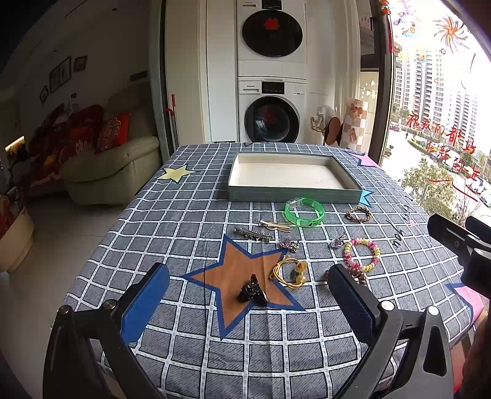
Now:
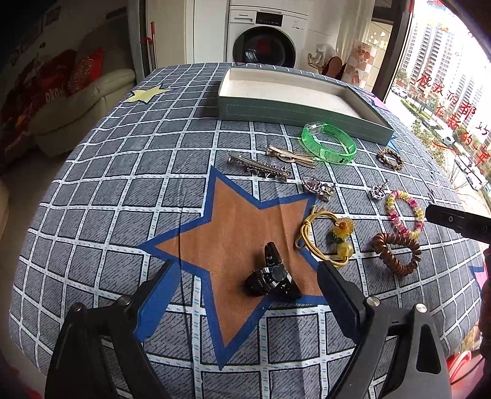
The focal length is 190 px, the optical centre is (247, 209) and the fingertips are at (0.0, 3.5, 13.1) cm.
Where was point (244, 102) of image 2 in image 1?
[246, 189]
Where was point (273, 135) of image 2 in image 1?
[265, 212]
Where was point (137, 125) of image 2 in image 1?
[172, 201]
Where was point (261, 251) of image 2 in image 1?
[249, 280]
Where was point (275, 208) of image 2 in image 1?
[260, 257]
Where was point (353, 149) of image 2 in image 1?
[322, 214]
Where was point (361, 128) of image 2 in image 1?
[334, 195]
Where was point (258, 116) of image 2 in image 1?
[256, 198]
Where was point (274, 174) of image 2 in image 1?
[261, 238]
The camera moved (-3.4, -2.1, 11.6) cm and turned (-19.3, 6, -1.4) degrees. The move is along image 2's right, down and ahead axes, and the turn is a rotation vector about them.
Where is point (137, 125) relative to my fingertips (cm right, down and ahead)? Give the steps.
In image 1: (172, 201)
Lens distortion: too large to triangulate
Depth by eye: about 22.8 cm
Right of the camera: about -16.5 cm
Down from the camera: about -12.6 cm
From the fingertips = (right, down, depth) - fingertips = (-16.5, -12.6, 22.8) - (0.0, 3.5, 13.1) = (-16.5, -16.1, 9.7) cm
If I closed now, would that point be between the fingertips? no
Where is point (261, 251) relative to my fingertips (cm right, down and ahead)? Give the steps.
In image 1: (249, 280)
Lens distortion: too large to triangulate
Depth by eye: about 13.6 cm
Right of the camera = (x - centre x) * depth / focal length = (261 - 247) * 13.6 / 190 = 1.0 cm
Down from the camera = (y - centre y) * depth / focal length = (251 - 209) * 13.6 / 190 = 3.0 cm
From the fingertips = (right, down, depth) - fingertips = (1.0, 3.0, 13.6) - (0.0, 3.5, 13.1) = (1.0, -0.5, 0.5) cm
If I closed now, would that point be between the fingertips? maybe
